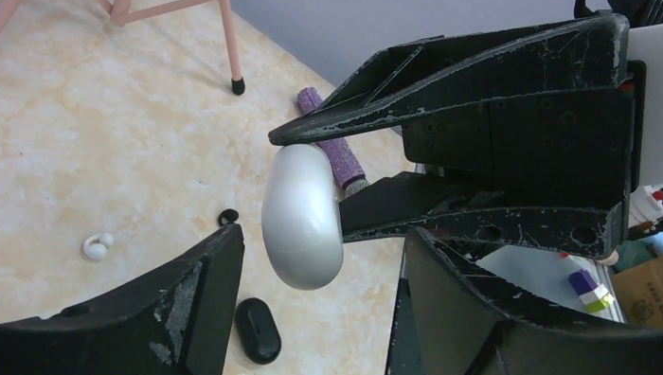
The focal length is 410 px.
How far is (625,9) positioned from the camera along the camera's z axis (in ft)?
0.61

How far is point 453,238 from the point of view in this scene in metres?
0.17

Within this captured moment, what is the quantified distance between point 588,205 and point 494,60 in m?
0.06

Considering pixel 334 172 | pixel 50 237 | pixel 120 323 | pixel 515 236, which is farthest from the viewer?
pixel 334 172

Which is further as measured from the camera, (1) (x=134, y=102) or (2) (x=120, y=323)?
(1) (x=134, y=102)

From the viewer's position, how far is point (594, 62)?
130mm

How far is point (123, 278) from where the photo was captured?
382 mm

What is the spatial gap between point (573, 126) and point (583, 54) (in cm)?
3.2

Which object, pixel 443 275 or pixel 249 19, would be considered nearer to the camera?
pixel 443 275

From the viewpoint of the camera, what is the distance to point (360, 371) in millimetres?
472

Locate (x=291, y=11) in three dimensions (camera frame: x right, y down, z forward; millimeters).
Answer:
(-77, -332, 768)

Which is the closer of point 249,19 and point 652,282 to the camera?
point 249,19

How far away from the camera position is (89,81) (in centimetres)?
48.0

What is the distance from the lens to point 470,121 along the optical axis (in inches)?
7.26

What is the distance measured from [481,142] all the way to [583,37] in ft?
0.20

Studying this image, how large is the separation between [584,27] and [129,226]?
16.27 inches

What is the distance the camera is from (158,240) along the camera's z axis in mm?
422

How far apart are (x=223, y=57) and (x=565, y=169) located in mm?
592

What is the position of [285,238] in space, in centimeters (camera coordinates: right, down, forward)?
(-1.4, 1.5, 12.3)

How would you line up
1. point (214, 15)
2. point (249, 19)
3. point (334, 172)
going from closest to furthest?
point (334, 172) → point (214, 15) → point (249, 19)

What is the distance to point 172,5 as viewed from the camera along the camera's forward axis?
0.50 metres

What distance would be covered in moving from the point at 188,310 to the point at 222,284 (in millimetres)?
28

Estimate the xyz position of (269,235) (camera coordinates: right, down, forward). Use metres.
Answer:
(-0.019, 0.015, 0.126)
